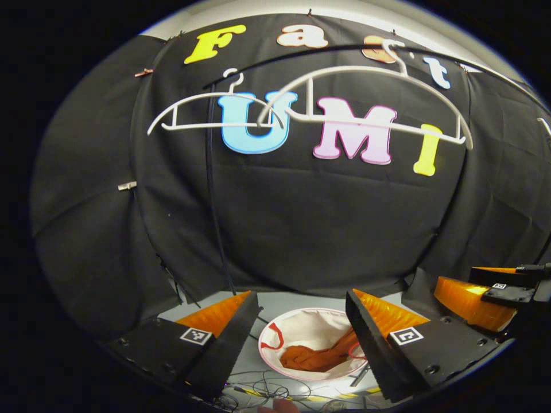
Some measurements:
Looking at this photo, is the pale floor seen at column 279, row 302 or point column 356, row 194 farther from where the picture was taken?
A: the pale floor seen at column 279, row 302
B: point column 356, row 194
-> A
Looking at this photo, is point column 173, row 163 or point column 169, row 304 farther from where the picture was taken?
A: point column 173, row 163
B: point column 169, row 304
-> B
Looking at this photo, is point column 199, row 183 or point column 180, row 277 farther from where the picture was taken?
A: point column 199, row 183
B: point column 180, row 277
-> B
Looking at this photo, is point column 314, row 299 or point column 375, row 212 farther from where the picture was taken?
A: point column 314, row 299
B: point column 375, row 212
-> A
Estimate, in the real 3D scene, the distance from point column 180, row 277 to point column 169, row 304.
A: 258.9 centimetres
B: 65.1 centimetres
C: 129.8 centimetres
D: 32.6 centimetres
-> D
